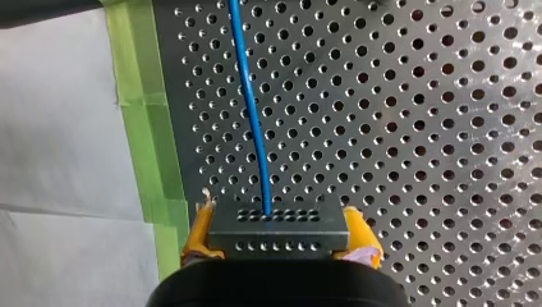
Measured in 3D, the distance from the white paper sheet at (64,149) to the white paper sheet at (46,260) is 15.1 cm.
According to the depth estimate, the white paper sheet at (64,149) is 40.3 cm from the camera.
